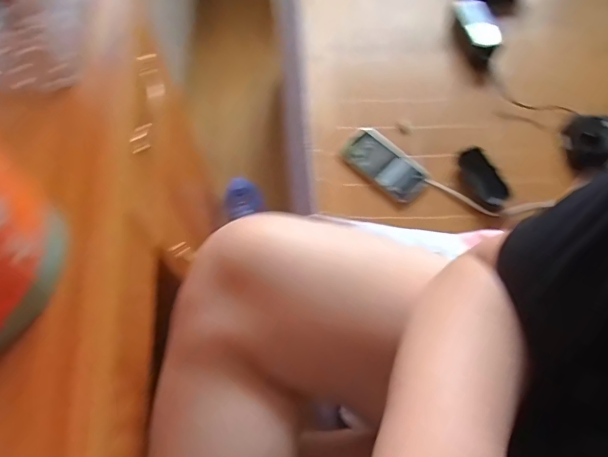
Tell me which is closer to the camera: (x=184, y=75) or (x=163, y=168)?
(x=163, y=168)

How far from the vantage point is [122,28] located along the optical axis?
0.474 meters

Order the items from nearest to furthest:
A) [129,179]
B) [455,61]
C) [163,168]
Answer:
1. [129,179]
2. [163,168]
3. [455,61]

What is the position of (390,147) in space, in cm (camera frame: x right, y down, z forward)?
(15.0, -14.2, 73.9)

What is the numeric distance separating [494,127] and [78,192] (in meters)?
0.692

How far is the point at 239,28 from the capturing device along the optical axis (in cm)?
119.2

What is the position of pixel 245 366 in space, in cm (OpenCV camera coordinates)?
(-4.9, 11.6, 35.6)

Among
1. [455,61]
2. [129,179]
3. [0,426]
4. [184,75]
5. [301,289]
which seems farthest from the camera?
[184,75]

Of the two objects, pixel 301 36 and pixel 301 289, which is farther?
pixel 301 36

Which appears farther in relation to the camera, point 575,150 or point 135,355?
point 575,150

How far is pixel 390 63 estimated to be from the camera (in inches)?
31.19

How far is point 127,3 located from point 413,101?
1.662 feet

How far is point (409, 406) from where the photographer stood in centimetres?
22.1

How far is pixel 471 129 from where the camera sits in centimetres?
76.3

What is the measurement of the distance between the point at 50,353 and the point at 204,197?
54.5 centimetres

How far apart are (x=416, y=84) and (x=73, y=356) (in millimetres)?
719

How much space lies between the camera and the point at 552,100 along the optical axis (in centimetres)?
81.7

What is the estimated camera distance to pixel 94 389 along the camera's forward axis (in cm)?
27.5

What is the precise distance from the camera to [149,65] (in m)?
0.508

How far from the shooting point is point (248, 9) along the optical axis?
1.212 meters

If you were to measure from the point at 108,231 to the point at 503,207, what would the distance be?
1.922ft

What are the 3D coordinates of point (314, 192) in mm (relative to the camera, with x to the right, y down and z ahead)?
(17, -59, 693)

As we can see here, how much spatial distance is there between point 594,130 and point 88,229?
2.510 feet
